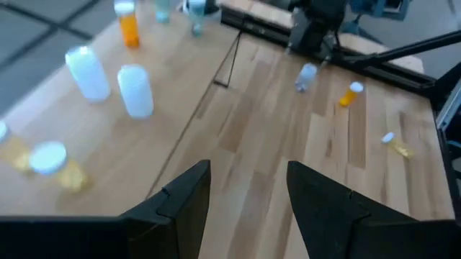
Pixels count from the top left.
<question>Is the gripper going to be short of the yellow medicine bottle near (x=50, y=162) even after moving 5cm in the direction it points? (Y/N)</question>
<answer>Y</answer>
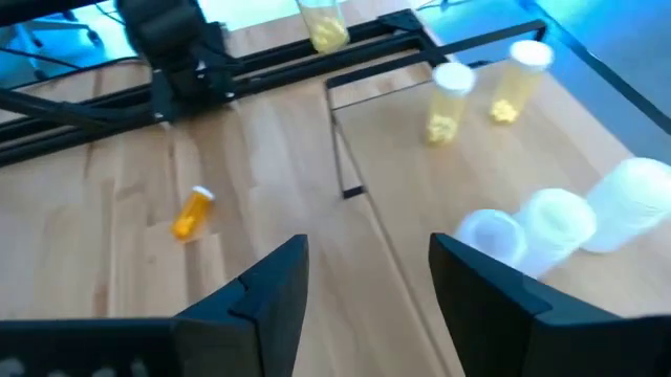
<question>Is the gripper going to be short of the white cap near (x=453, y=73) even after moving 8.4cm in the direction it points? (Y/N)</question>
<answer>Y</answer>
